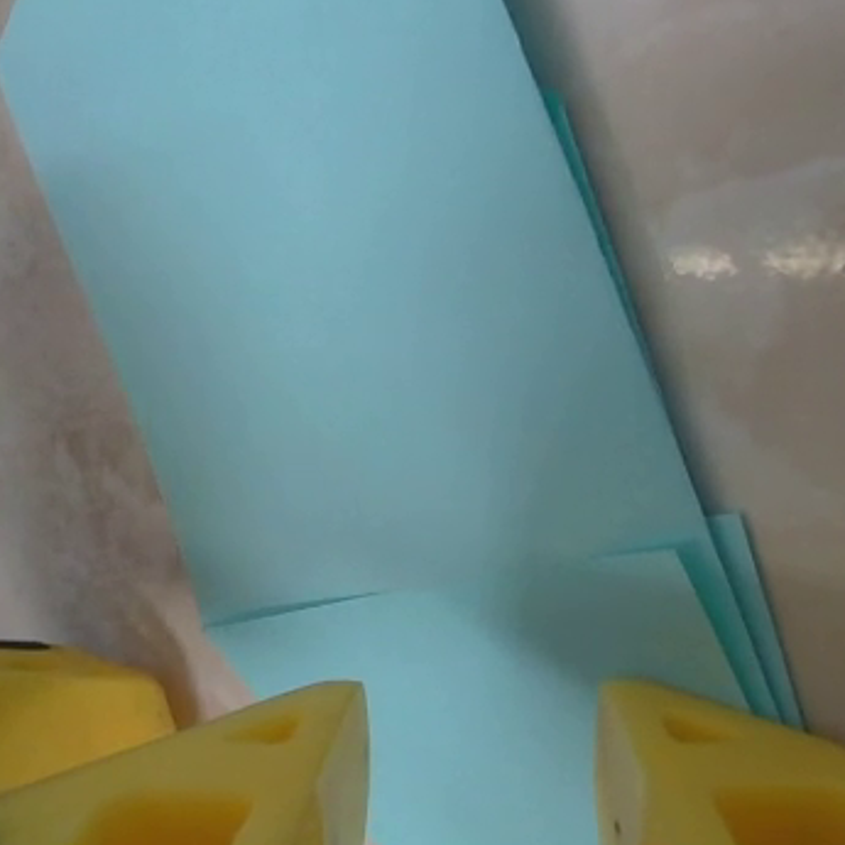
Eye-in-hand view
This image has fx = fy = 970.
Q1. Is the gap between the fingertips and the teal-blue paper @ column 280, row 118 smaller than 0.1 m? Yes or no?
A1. Yes

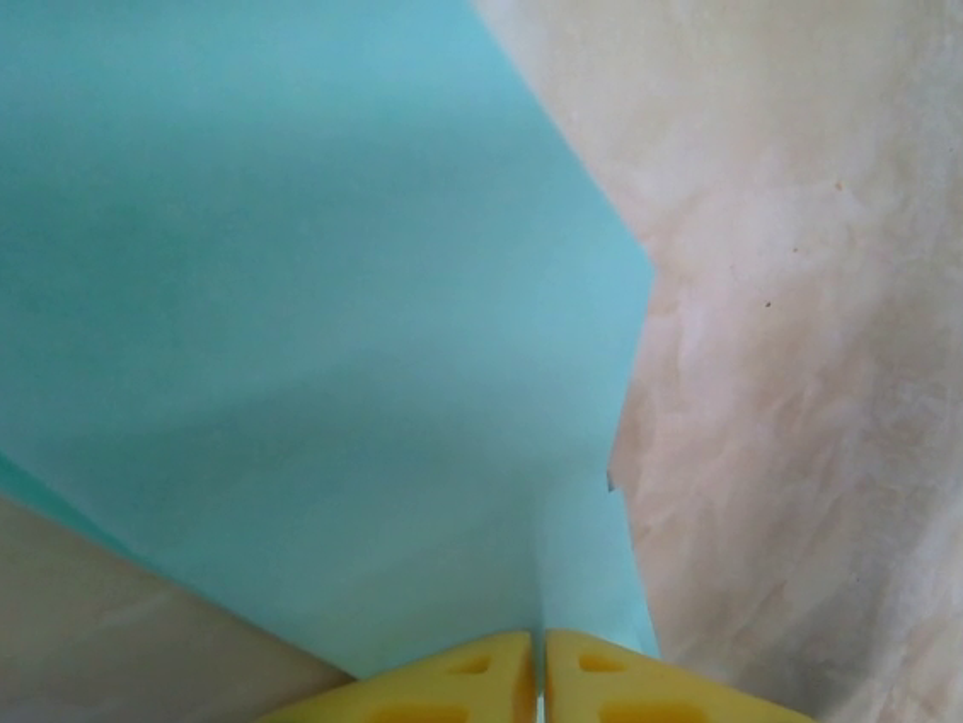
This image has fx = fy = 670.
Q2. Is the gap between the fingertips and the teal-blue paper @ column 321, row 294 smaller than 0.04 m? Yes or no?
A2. No

